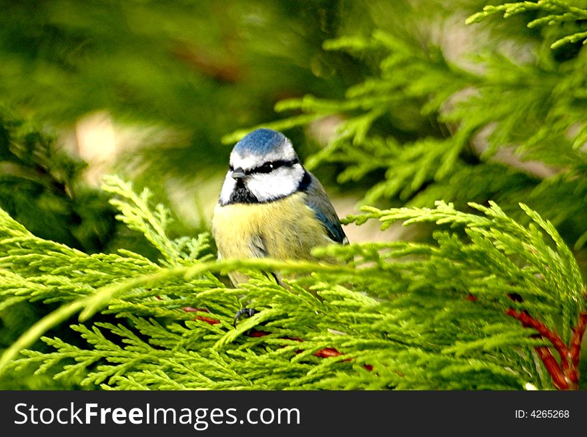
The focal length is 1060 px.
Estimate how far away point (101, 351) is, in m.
0.381
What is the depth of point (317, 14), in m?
0.517
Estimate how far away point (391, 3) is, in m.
0.513
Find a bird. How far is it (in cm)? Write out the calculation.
Pixel: (271, 205)
Opposite edges: (259, 129), (280, 283)
Span in the image = √((280 − 259)² + (283 − 129)²) = 155 px
Real span ≈ 7.0 cm
Distance from the camera = focal length × real span / span in the image = 1060 × 7.0 / 155 = 47.9 cm
